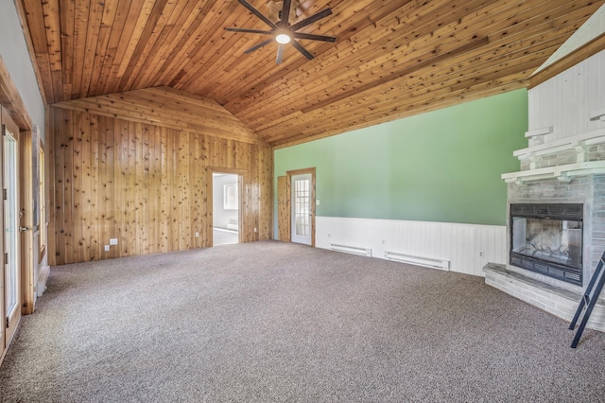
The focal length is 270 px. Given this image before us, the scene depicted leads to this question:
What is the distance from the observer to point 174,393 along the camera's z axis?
1617 mm

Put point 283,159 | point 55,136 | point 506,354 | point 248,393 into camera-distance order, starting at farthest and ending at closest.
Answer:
1. point 283,159
2. point 55,136
3. point 506,354
4. point 248,393

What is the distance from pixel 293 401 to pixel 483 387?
1191 millimetres

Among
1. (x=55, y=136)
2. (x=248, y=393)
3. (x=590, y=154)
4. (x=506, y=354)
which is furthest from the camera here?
(x=55, y=136)

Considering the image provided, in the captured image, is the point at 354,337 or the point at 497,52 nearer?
the point at 354,337

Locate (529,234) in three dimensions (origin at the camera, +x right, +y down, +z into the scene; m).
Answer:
(2.97, 0.43, 3.51)

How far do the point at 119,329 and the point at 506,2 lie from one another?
5140 millimetres

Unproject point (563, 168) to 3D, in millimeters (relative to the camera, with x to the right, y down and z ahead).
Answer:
(2728, -340, 2799)

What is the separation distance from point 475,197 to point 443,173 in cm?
62

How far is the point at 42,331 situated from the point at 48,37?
9.60 feet

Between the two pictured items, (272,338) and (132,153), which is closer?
(272,338)

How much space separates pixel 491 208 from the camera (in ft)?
13.6

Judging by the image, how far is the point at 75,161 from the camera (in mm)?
4914

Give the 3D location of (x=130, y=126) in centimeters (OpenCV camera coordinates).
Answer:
(-353, -155, 552)

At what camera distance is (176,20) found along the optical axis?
3.29 metres

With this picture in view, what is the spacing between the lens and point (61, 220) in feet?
15.7

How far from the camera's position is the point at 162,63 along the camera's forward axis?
14.9ft

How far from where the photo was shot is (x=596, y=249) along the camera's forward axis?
8.63 ft

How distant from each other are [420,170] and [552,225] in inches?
81.3

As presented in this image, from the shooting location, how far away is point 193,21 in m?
3.43

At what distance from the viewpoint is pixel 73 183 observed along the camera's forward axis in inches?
193

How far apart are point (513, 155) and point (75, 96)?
281 inches

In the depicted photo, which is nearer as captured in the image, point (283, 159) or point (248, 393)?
point (248, 393)
